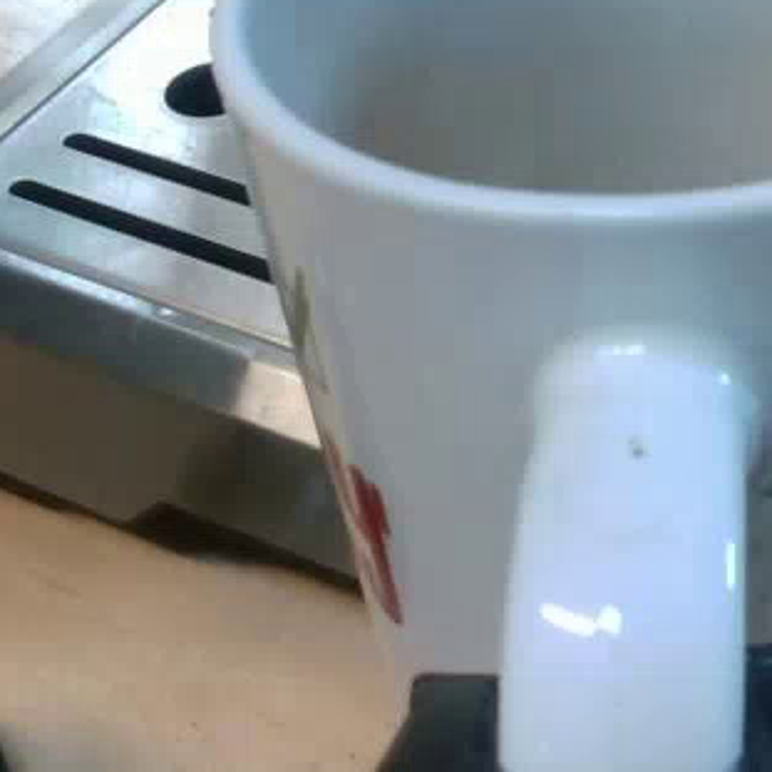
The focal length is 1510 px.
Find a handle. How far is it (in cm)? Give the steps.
Pixel: (626, 584)
Edges: (506, 661), (744, 672)
Size in pixels = √((744 − 506)² + (672 − 661)²) = 238 px
True size ≈ 1.5 cm
Depth = focal length × true size / size in pixels = 1510 × 1.5 / 238 = 9.5 cm
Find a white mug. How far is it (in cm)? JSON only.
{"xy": [668, 132], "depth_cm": 18.9}
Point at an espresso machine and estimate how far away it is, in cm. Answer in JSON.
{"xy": [53, 294], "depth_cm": 27.0}
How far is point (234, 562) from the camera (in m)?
0.30
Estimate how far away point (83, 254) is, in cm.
27.5
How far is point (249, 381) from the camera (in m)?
0.26
